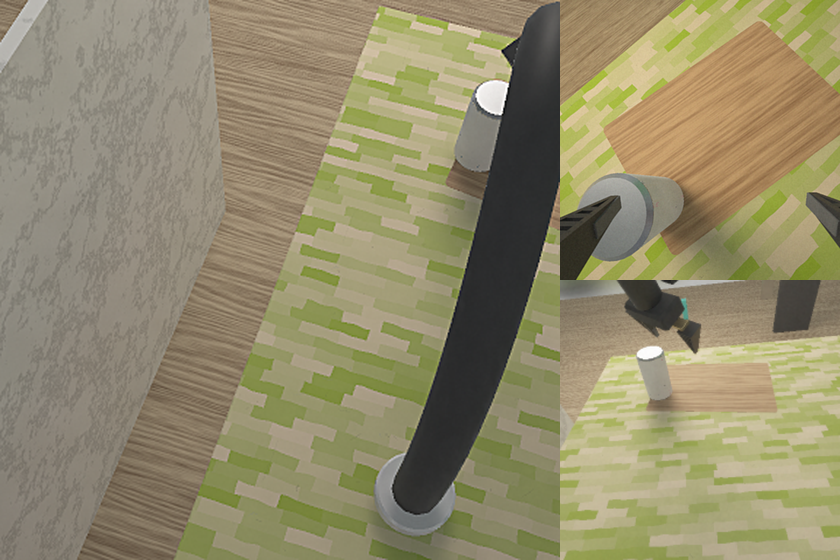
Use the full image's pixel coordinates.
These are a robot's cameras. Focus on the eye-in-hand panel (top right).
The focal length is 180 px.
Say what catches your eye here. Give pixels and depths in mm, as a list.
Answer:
- can (636, 212): 143 mm

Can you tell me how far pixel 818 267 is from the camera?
22.2cm

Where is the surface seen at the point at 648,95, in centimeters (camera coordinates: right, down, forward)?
(-8.5, -7.3, 30.4)

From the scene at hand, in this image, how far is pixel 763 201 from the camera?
0.246m

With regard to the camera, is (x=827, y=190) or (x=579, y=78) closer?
(x=827, y=190)

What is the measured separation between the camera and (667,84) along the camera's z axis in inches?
11.95

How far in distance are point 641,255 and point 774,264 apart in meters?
0.173

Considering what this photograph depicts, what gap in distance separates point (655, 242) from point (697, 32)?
33.8 centimetres

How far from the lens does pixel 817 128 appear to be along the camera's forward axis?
258 mm

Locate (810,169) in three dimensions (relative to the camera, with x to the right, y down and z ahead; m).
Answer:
(0.149, 0.039, 0.248)

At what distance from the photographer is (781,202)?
0.798ft

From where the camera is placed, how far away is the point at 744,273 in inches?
9.09

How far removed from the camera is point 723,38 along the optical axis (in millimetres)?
311

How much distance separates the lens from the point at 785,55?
289mm

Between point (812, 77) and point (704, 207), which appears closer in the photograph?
point (704, 207)

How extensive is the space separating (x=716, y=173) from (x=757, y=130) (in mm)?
87

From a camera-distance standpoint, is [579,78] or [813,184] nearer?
[813,184]

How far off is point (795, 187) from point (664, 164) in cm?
18.5
